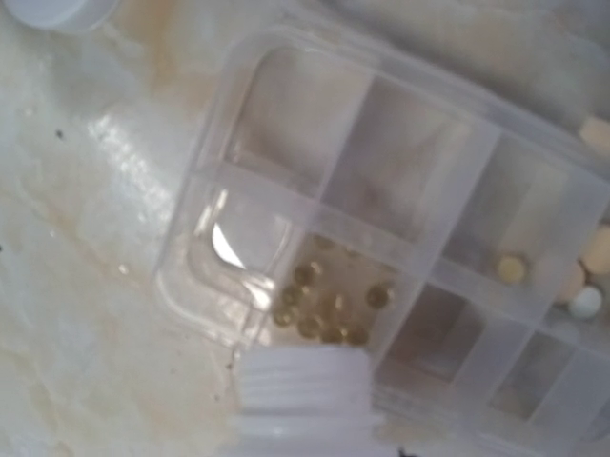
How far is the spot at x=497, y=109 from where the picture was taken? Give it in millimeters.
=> 100 mm
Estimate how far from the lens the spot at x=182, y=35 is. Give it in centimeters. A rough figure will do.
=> 11 cm
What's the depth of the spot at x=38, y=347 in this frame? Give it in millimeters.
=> 133 mm
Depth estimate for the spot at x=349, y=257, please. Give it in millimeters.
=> 113 mm
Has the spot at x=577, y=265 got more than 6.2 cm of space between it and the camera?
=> yes
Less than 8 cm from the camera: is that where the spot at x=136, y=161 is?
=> no
